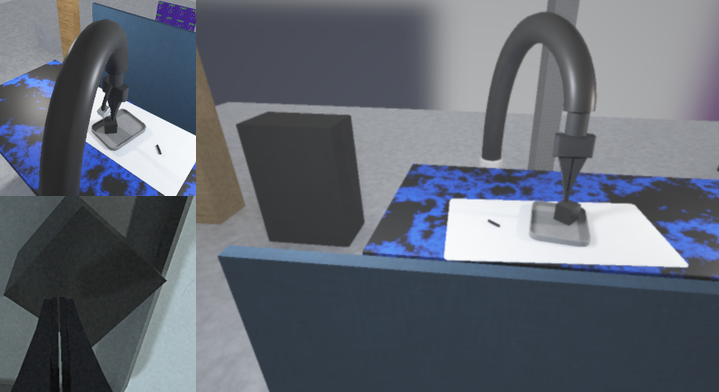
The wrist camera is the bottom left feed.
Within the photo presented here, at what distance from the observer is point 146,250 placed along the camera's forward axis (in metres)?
0.150

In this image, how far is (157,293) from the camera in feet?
0.499

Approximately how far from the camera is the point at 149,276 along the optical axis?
0.103 meters

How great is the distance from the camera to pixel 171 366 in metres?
0.213

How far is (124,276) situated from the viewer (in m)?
0.100
